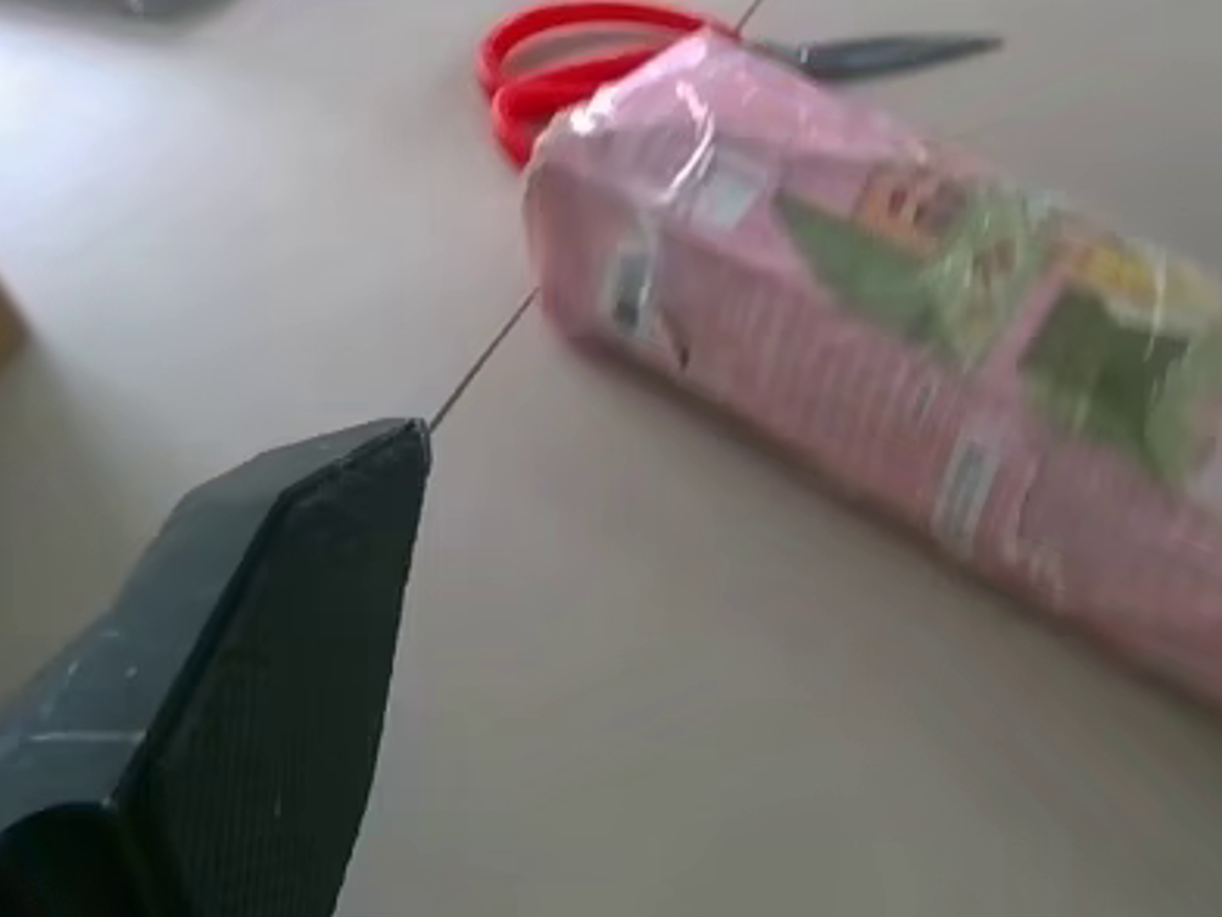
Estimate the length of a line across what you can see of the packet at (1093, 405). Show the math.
Real span ≈ 7.4 cm
Edge pixels: (1010, 590), (1165, 249)
Apparent span = √((1165 - 1010)² + (590 - 249)²) = 375 px
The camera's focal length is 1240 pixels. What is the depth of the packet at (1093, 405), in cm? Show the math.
Distance = focal length × real span / apparent span = 1240 × 7.4 / 375 = 24.5 cm
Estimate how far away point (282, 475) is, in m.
0.079
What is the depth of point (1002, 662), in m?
0.244
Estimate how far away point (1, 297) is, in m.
0.302
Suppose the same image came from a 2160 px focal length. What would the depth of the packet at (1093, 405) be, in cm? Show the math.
Distance = focal length × real span / apparent span = 2160 × 7.4 / 375 = 42.6 cm
